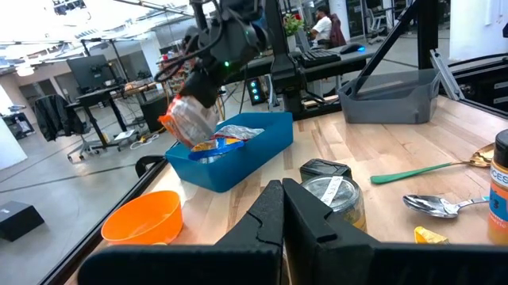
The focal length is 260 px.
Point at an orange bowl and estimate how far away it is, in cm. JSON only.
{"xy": [131, 222], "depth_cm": 42.3}
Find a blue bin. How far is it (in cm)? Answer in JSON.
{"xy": [217, 175], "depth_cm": 46.6}
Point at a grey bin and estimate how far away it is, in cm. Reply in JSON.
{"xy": [390, 91], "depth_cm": 65.4}
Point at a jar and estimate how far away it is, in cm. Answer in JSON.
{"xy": [494, 222], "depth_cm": 24.1}
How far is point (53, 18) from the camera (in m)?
4.244
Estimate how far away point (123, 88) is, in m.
3.976
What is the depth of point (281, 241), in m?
0.061
